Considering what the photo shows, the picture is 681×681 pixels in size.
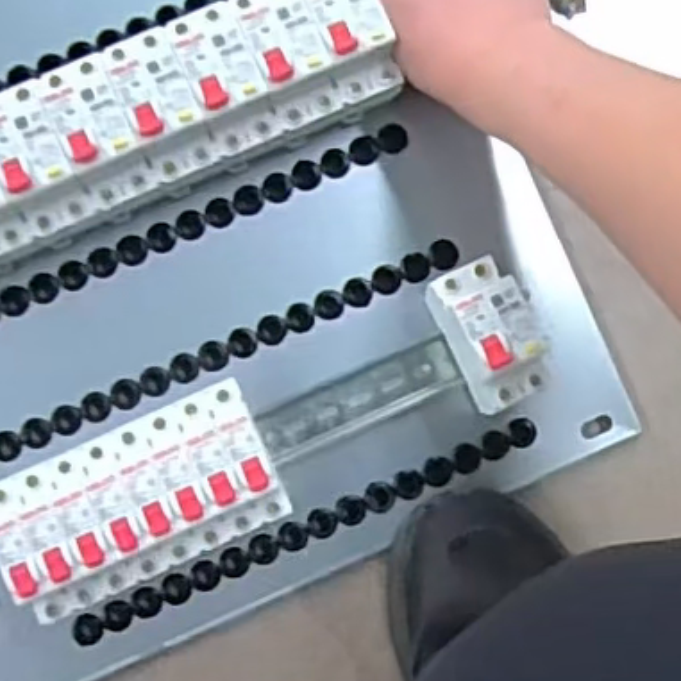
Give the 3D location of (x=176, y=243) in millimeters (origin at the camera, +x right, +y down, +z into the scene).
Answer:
(-94, -55, 584)

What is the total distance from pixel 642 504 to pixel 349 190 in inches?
10.01

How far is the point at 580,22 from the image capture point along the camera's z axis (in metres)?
0.600

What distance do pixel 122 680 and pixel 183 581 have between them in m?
0.065

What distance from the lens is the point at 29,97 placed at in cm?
52.6

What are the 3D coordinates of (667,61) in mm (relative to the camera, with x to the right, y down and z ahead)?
(192, -164, 608)

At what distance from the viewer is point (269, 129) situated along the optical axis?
0.546 metres

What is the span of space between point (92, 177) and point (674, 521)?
38.8 cm

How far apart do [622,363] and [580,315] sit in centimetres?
3.9

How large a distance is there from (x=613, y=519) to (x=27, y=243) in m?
0.368

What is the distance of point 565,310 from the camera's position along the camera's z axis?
600 millimetres

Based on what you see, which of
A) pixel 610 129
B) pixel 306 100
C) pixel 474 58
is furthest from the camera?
pixel 306 100

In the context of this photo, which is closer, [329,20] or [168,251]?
[329,20]

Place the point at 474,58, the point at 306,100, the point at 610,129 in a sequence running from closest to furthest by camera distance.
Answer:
1. the point at 610,129
2. the point at 474,58
3. the point at 306,100

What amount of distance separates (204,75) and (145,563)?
251mm

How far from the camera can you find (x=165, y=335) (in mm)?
580

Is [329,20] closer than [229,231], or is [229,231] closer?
[329,20]

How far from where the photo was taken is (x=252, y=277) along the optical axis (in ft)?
1.923

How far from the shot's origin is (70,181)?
1.758 ft

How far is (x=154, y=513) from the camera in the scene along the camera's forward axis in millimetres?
507

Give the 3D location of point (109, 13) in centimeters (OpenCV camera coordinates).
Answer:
(-13.2, -18.7, 58.7)

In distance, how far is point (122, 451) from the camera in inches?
20.97
